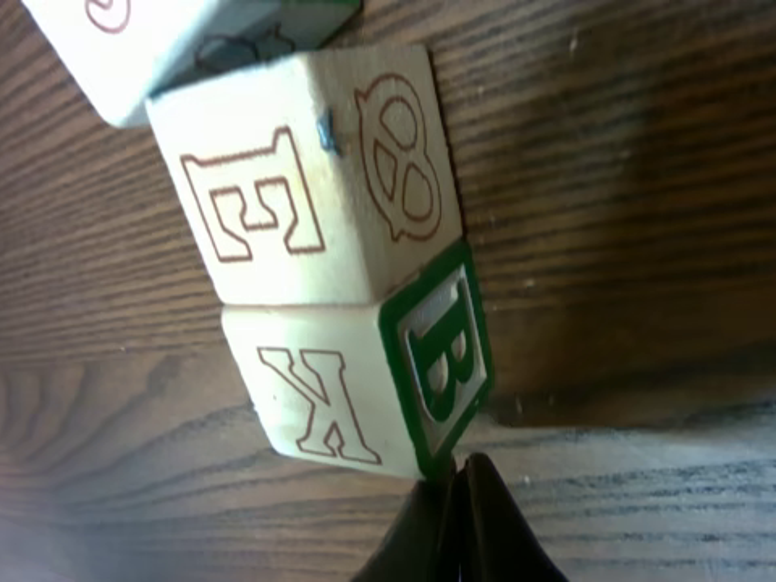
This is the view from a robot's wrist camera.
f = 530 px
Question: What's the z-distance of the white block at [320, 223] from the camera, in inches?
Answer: 2.5 inches

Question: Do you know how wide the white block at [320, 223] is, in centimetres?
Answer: 3.9 centimetres

